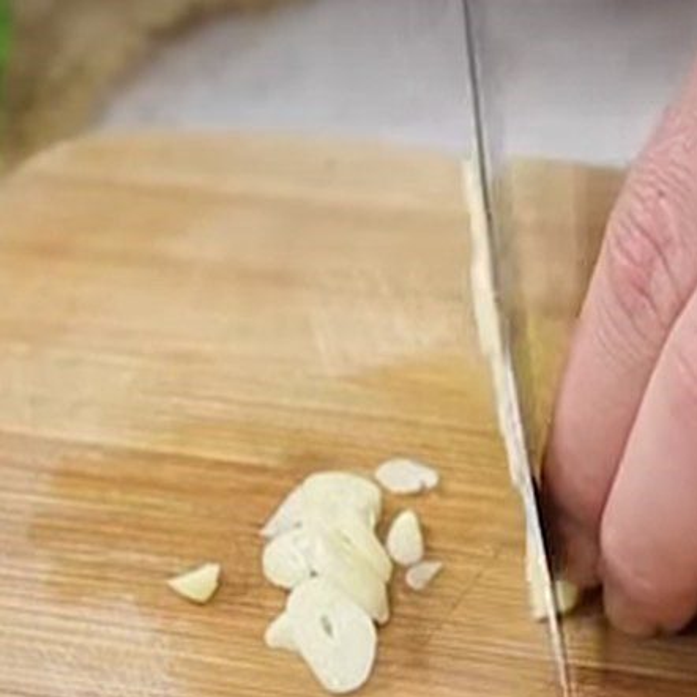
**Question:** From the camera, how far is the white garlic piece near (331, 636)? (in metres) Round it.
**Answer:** It's 0.46 metres away.

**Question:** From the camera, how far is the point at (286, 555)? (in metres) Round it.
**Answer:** It's 0.47 metres away.

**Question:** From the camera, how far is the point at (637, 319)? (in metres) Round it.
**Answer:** It's 0.44 metres away.

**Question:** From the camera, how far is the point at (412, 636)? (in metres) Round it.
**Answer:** It's 0.47 metres away.

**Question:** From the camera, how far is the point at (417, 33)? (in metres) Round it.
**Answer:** It's 0.62 metres away.

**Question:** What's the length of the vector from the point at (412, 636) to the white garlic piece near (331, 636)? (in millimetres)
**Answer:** Roughly 11 millimetres in a straight line.

